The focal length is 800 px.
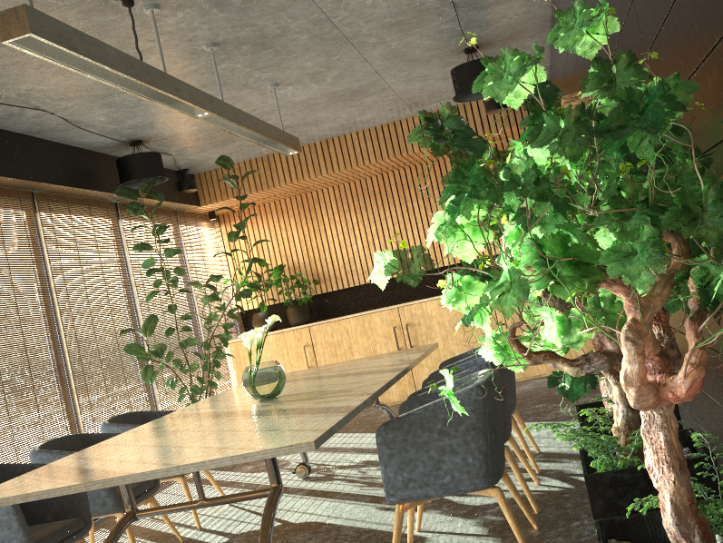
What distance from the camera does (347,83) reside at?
25.3 ft

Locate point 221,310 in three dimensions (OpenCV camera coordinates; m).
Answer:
(-1.76, 0.50, 10.14)

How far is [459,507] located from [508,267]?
13.5 ft

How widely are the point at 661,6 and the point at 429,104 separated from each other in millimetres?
7010

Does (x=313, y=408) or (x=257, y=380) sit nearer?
(x=313, y=408)

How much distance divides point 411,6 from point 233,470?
4.94 m

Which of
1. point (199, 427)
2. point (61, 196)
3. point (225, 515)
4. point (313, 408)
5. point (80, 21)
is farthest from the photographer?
point (61, 196)

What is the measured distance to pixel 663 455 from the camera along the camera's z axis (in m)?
1.50

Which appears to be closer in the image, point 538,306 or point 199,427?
point 538,306

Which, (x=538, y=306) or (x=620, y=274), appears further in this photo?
(x=538, y=306)

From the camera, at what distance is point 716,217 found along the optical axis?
1.21 meters

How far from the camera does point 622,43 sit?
342cm

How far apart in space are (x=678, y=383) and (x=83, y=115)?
21.2ft

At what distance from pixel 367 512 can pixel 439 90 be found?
4946 millimetres

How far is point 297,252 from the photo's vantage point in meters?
11.5

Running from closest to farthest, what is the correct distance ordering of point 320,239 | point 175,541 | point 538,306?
point 538,306
point 175,541
point 320,239

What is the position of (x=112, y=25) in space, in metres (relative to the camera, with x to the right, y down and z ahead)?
(-1.59, -1.57, 5.17)

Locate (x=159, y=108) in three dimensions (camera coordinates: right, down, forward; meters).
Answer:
(-1.81, -1.45, 7.21)

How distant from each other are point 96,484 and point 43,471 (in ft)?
2.83

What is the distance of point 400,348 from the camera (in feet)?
34.4

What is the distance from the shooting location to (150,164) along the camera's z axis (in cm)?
802

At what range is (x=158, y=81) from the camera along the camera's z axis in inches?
185

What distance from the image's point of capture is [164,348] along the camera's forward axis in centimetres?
843
